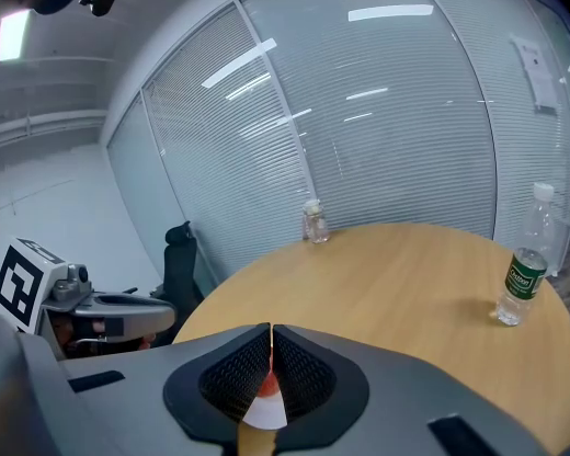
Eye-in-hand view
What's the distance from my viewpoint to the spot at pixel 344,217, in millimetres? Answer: ~870 millimetres.
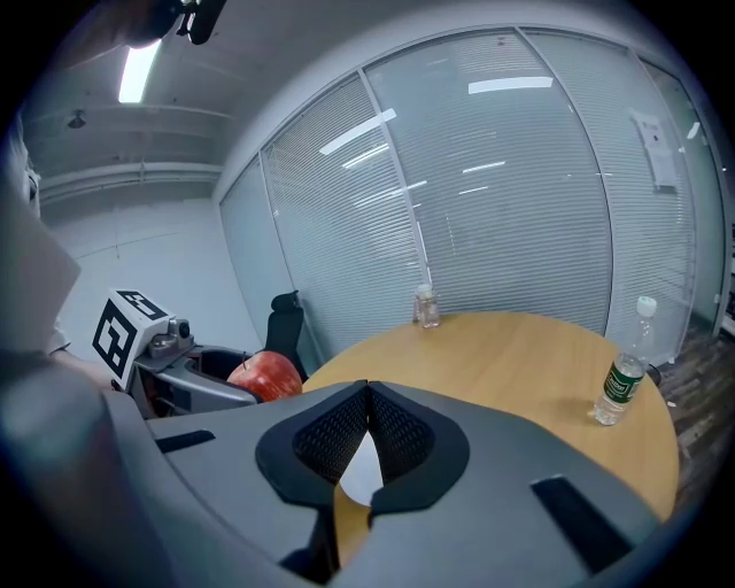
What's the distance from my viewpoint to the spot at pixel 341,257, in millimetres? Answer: ~1094 millimetres.
